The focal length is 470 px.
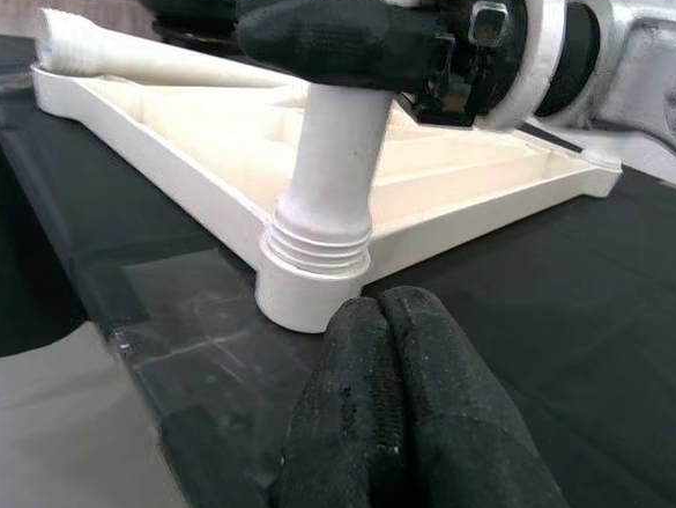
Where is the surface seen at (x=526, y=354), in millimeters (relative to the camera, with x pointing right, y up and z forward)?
(95, -51, 229)

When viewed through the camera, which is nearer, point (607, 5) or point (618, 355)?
point (607, 5)

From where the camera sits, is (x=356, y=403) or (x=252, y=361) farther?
(x=252, y=361)

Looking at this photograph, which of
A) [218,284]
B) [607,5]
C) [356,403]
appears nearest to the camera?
[356,403]

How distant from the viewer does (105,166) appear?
0.321m

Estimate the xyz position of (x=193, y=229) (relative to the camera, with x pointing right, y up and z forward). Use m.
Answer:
(-0.081, 0.013, 0.265)

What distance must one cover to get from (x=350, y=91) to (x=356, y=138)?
0.056 ft

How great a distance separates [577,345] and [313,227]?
0.552 ft

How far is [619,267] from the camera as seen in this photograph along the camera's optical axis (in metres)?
0.344

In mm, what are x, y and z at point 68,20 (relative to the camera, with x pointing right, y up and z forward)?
(-205, 178, 361)

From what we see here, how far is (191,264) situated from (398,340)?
18.2 cm

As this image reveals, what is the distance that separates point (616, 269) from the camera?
34.0 cm

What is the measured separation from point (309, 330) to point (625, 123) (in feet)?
0.486

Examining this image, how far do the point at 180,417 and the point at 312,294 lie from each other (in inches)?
2.79

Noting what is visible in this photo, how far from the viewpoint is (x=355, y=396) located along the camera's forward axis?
0.201 feet

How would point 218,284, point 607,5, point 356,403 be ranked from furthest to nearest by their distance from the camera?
point 218,284
point 607,5
point 356,403

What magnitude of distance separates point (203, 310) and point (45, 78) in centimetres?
29.3

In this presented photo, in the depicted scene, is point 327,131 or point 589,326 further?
point 589,326

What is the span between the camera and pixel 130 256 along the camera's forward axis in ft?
0.772

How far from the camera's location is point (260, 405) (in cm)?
16.6

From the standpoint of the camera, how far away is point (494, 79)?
0.148m

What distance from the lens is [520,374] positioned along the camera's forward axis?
0.695 ft

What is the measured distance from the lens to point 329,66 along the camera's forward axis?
14.2 centimetres
